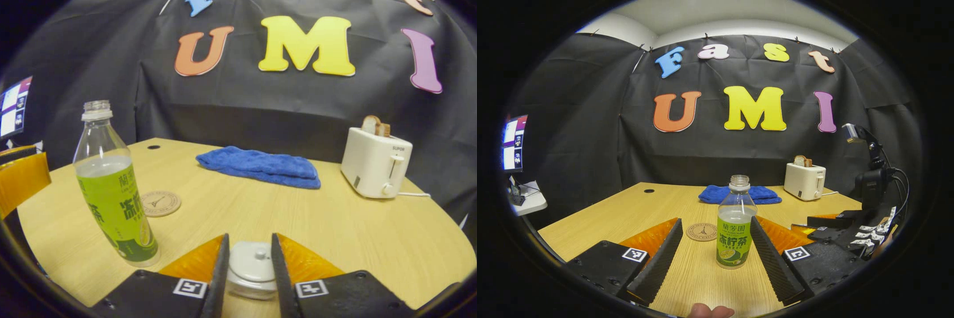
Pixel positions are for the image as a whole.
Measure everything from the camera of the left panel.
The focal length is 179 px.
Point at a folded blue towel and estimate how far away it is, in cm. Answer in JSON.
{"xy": [260, 166], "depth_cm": 49.0}
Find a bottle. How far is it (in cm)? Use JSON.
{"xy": [115, 192], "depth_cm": 11.7}
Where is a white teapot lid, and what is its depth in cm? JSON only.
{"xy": [252, 260], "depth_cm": 11.5}
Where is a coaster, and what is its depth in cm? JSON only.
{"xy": [160, 202], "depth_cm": 29.5}
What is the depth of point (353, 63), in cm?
46.3
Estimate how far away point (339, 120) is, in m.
0.553
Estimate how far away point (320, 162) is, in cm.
63.4
